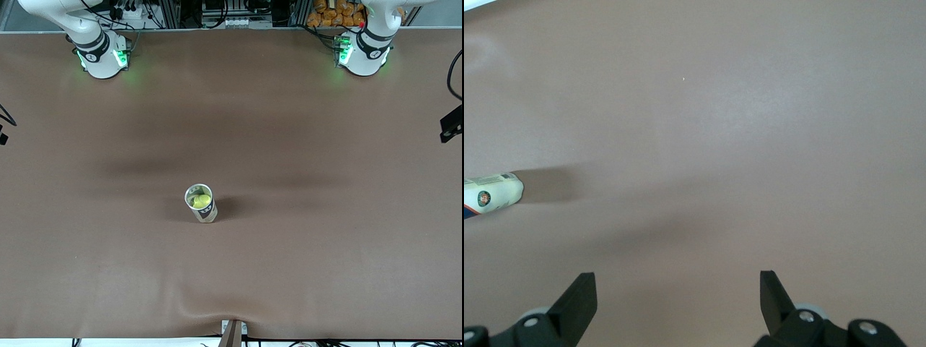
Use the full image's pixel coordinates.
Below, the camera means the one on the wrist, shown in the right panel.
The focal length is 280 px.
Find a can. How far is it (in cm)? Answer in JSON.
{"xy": [494, 194], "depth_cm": 51.9}
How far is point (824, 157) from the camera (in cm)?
57.4
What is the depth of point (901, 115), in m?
0.554
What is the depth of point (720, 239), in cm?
60.7
